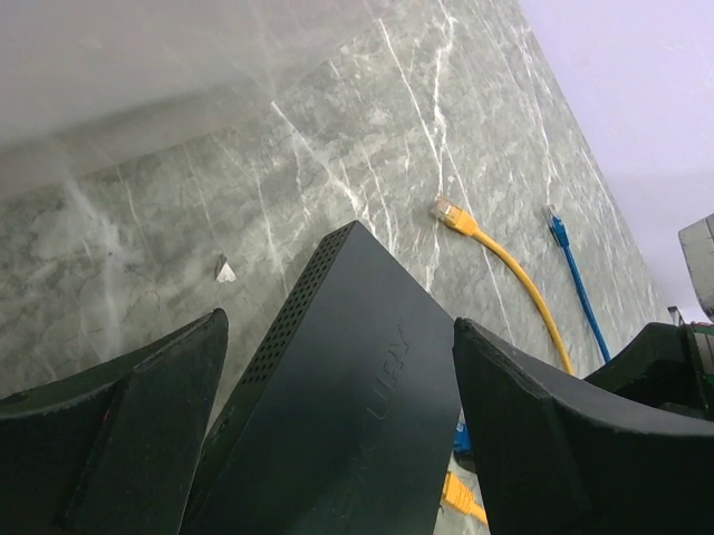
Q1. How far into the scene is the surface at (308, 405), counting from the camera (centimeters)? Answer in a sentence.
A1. In this image, the depth of the surface at (308, 405) is roughly 15.8 centimeters.

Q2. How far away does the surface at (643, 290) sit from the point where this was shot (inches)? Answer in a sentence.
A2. From the lens, the surface at (643, 290) is about 23.4 inches away.

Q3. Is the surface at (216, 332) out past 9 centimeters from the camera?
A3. yep

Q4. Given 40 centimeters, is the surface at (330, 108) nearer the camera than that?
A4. yep

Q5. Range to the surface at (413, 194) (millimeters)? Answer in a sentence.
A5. From the viewpoint of this photo, the surface at (413, 194) is 285 millimeters away.

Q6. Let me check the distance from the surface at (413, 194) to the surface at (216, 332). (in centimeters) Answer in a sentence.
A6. The actual distance between the surface at (413, 194) and the surface at (216, 332) is close to 18.2 centimeters.

